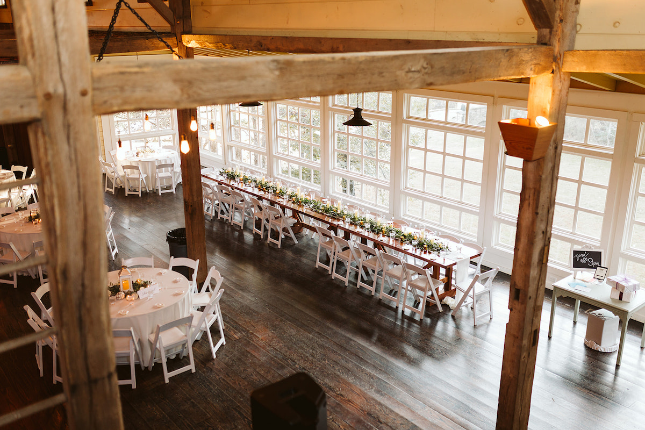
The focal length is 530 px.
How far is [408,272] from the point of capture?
7.20 m

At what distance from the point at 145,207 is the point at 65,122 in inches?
404

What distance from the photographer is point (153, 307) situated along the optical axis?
19.0 ft

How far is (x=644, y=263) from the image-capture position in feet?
22.0

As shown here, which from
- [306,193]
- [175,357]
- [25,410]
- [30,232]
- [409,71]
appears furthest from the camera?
[306,193]

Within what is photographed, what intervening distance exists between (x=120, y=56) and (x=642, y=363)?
40.8 feet

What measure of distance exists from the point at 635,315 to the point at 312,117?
6915mm

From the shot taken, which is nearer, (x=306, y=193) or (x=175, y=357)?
(x=175, y=357)

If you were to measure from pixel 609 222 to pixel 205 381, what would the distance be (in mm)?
5481

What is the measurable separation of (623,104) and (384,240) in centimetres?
357

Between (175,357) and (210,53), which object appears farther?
(210,53)

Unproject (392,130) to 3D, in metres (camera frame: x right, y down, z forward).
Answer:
(1.25, -1.51, 9.46)

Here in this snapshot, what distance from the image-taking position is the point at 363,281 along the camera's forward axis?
824 centimetres

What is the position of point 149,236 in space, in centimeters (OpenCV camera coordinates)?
(-327, 41, 996)

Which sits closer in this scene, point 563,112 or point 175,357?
point 563,112

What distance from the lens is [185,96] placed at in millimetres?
2246

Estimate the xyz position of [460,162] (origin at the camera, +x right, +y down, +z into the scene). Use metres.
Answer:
(2.28, -0.87, 8.73)

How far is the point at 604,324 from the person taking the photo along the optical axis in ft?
20.3

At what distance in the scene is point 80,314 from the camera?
6.74 feet

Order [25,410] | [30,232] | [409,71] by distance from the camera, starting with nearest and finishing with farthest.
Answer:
[25,410], [409,71], [30,232]

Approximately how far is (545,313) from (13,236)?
791 centimetres

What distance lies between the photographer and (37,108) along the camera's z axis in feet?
5.97

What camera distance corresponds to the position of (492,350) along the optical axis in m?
6.31
